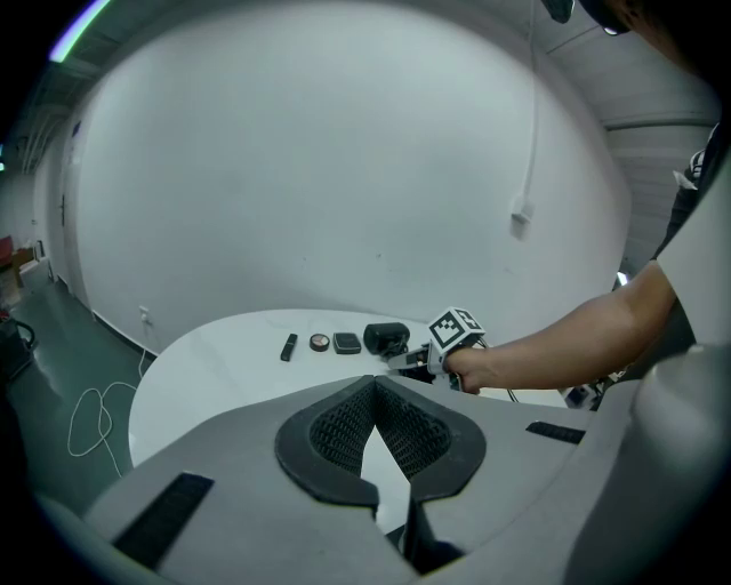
Report the depth value at the hair dryer located at 386,337. (in centimeters) Number only.
Answer: 42.1
From the camera, how far is point 377,261 (centimeters)? Number only.
Answer: 57.9
Where along the depth axis is point 350,171, counting from the camera (centimeters)? Number only.
Answer: 46.8
How far from the camera would you say point 402,335 is (centimeters)? Number only.
Answer: 44.6
